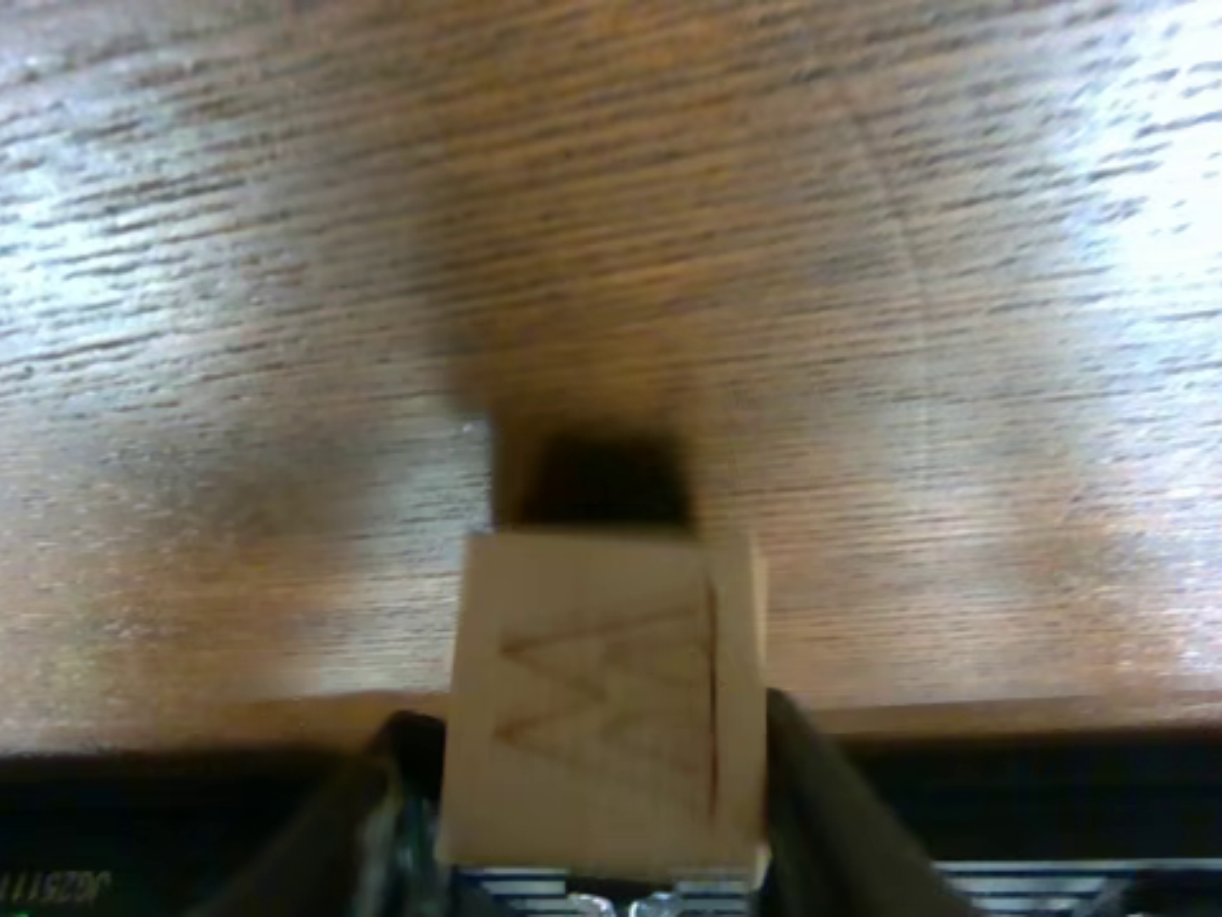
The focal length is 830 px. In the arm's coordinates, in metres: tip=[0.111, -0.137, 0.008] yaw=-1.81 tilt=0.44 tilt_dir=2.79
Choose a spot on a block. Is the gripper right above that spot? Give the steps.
Block: at (602, 785)
Where the gripper would land: (557, 752)
Offset right in the image ≈ 0.005 m
Offset up in the image ≈ 0.009 m (as if seen from straight overhead; perspective puts the point's pixel below the landing spot)
Image right, in the arm's axes = (cos(yaw), sin(yaw)) = (cos(-1.81), sin(-1.81)) = (-0.237, -0.972)
Image up, in the arm's axes = (-sin(yaw), cos(yaw)) = (0.972, -0.237)
Move = offset right × image right + offset up × image up = 0.005 × (-0.237, -0.972) + 0.009 × (0.972, -0.237) = (0.008, -0.007) m
Target = tip + move = (0.111, -0.137) + (0.008, -0.007) = (0.119, -0.144) m
Length of the move = √(0.008² + (-0.007)²) = 0.011 m
Lined up (within 0.02 m)? 0.011 < 0.02, so yes
